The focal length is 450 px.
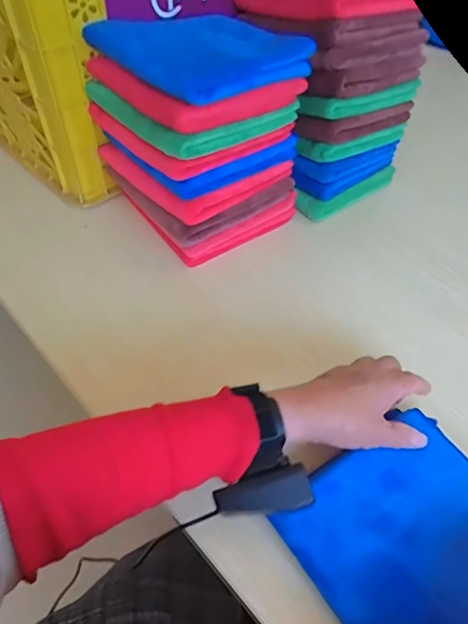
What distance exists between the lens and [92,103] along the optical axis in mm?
534

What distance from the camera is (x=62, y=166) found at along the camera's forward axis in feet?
2.003

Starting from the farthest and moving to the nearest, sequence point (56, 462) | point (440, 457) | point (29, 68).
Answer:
1. point (29, 68)
2. point (440, 457)
3. point (56, 462)

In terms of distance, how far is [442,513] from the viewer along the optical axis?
1.187 ft

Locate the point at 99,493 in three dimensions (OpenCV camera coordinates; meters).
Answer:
(-0.088, 0.118, 0.296)

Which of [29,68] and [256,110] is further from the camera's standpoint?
[29,68]

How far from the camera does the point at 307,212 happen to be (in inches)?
24.60

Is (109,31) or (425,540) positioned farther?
(109,31)

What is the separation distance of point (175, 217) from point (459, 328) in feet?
1.190

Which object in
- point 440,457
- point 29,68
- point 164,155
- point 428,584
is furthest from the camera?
point 29,68

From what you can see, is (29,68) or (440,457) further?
(29,68)

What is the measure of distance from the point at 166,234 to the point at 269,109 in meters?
0.177

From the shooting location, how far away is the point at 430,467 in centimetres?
38.2

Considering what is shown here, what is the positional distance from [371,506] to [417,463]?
0.187 ft

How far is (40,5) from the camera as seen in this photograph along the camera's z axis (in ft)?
1.494

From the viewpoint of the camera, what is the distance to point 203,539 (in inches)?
14.62

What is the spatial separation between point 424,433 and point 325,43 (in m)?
0.426

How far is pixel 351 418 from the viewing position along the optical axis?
1.143ft

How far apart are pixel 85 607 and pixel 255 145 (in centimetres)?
50.3

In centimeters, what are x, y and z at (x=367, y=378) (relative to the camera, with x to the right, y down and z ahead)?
(10.8, 5.4, 36.9)

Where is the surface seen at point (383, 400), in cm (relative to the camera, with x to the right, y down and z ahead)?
(12.0, 7.2, 36.7)

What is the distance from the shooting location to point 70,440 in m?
0.294

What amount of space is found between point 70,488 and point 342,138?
0.501 metres
